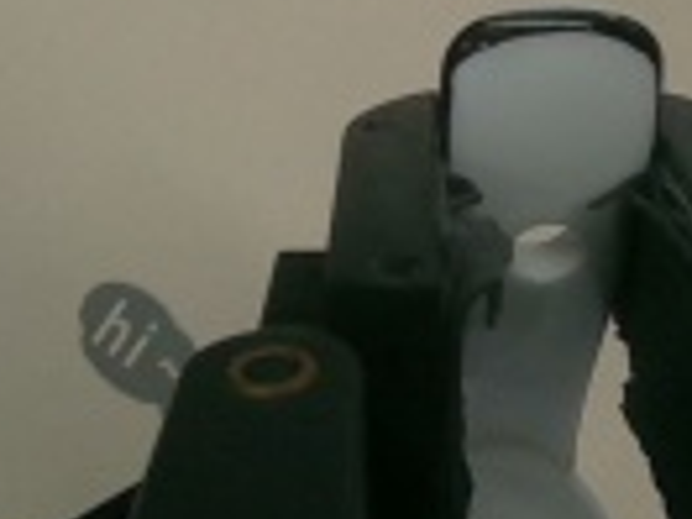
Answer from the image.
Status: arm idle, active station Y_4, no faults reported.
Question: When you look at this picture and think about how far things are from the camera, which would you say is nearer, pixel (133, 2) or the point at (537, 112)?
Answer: the point at (537, 112)

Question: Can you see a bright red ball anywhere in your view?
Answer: No, there isn't one.

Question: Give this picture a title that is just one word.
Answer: Greeting

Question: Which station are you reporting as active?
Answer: Station Y_4.

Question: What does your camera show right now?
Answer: Dark gripper parts surround a pale grey-white object against a plain beige background, with a rounded grey shape reading "hi" partly visible on the left.

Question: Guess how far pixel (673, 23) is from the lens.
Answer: 22.7 centimetres

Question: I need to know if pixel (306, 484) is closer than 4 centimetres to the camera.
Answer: no

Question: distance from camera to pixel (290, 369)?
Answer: 7.6 centimetres

